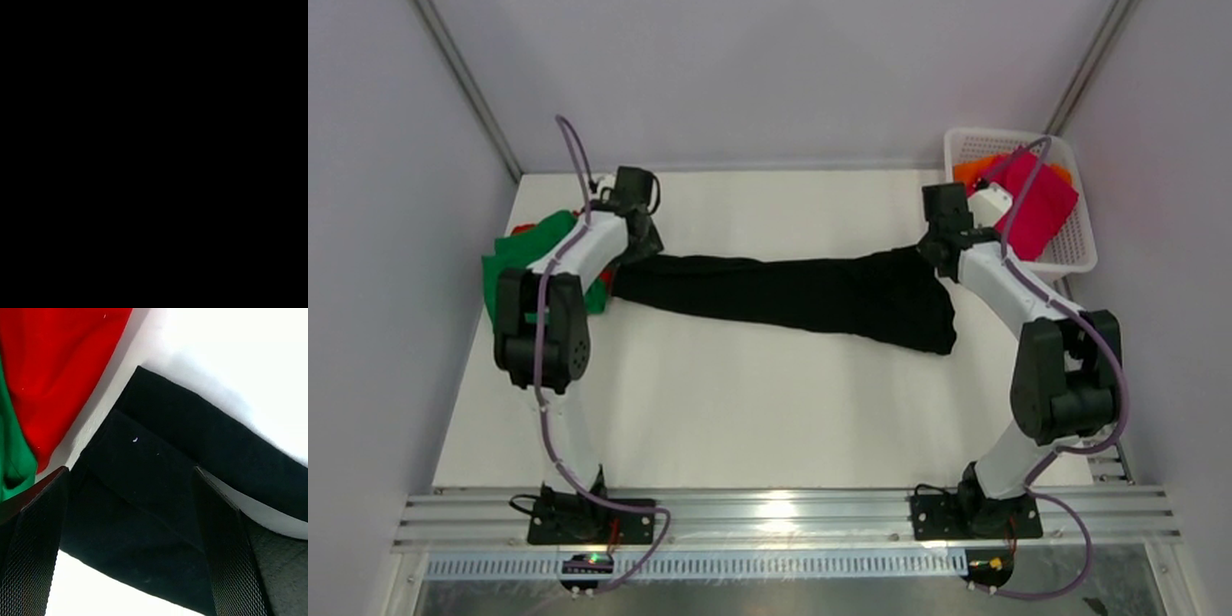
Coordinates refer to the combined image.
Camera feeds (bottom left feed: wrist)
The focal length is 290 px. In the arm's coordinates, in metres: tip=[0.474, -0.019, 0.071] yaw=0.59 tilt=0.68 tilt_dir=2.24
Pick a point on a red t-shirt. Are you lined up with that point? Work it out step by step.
Red t-shirt: pixel (62, 343)
Where the gripper would land if it went straight down: (133, 459)
Offset right in the picture ≈ -0.036 m
Offset up in the picture ≈ 0.067 m
Picture right, in the arm's axes = (cos(yaw), sin(yaw)) = (cos(0.59), sin(0.59)) = (0.831, 0.556)
Picture up, in the arm's axes = (-sin(yaw), cos(yaw)) = (-0.556, 0.831)
Move = offset right × picture right + offset up × picture up = -0.036 × (0.831, 0.556) + 0.067 × (-0.556, 0.831) = (-0.067, 0.036) m
Goal = tip + move = (0.474, -0.019) + (-0.067, 0.036) = (0.407, 0.017) m
Distance to move = √((-0.067)² + 0.036²) = 0.076 m
Lined up (within 0.02 m)? 0.076 ≥ 0.02, so no
